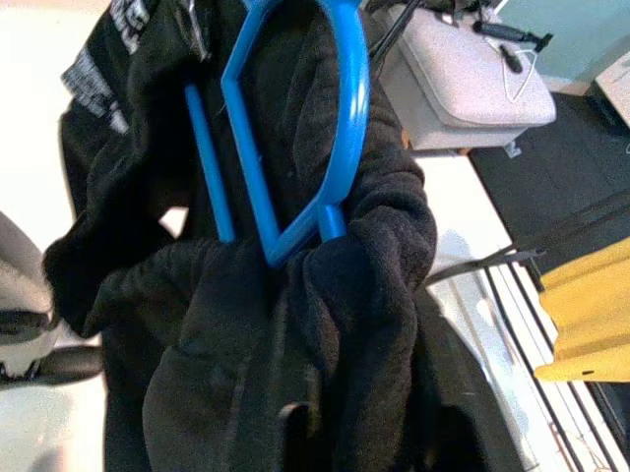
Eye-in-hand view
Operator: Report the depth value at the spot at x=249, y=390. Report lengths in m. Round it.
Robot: That's 0.07 m.
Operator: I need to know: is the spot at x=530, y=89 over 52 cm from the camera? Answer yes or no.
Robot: Yes
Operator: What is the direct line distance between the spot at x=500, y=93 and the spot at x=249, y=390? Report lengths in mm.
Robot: Straight line: 1151 mm.
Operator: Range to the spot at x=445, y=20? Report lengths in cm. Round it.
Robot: It's about 108 cm away.
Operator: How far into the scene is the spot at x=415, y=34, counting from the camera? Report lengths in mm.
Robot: Looks like 1009 mm.
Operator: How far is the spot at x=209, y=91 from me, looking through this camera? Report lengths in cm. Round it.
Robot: 18 cm.
